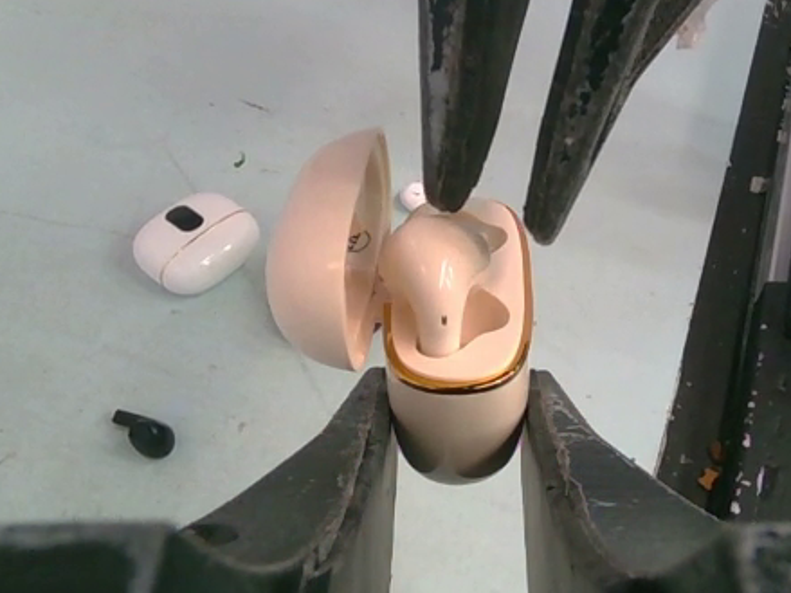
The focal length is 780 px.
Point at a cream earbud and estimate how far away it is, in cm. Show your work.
Location: (433, 262)
Edges: (380, 261), (470, 293)
Apparent size = sqrt((470 - 380)**2 + (293 - 261)**2) = 96 px
Real size ~ 1.4 cm
Depth = focal length * real size / apparent size = 780 * 1.4 / 96 = 11.4 cm
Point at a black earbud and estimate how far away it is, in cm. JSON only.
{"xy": [152, 438], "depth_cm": 30.3}
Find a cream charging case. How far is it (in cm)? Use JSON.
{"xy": [454, 393], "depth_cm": 10.9}
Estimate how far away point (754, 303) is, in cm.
40.1
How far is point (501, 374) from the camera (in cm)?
11.1
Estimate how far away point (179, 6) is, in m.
0.498
